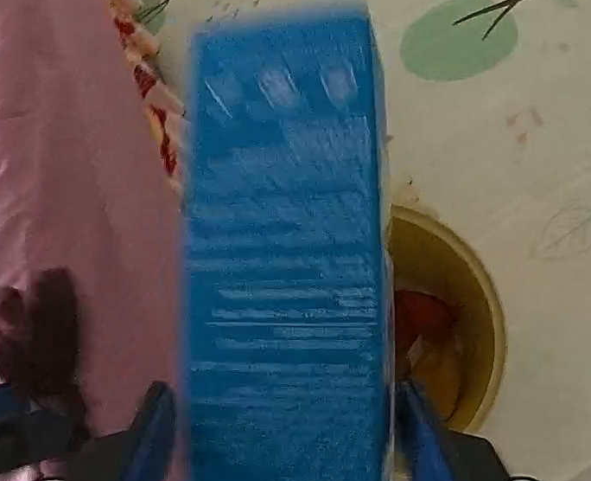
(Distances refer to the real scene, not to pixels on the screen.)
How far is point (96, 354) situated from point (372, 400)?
26.7 cm

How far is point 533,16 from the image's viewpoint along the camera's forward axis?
77.5 cm

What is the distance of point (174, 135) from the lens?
726mm

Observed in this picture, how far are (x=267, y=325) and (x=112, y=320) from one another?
0.923 feet

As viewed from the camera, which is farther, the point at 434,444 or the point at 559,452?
the point at 559,452

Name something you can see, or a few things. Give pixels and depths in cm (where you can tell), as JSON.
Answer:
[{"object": "play mat", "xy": [548, 23], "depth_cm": 76.4}, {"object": "tall blue box", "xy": [289, 352], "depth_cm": 10.1}, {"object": "maroon strip", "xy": [38, 326]}]

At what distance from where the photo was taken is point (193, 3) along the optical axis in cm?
98.6

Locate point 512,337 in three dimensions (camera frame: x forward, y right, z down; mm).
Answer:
(687, 303, 133)

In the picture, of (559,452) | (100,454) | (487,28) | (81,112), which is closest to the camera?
(100,454)

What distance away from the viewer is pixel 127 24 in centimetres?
76.3

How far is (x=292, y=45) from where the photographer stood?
10.8cm

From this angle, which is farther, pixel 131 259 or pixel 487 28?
pixel 487 28

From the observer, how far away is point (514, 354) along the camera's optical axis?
0.68 meters

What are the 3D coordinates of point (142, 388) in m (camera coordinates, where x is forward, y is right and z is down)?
(0.344, -0.105, 0.101)

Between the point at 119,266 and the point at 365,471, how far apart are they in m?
0.34

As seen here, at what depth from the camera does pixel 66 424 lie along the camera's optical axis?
0.15 meters

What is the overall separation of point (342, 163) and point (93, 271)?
30.3 centimetres

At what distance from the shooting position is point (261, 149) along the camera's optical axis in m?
0.11
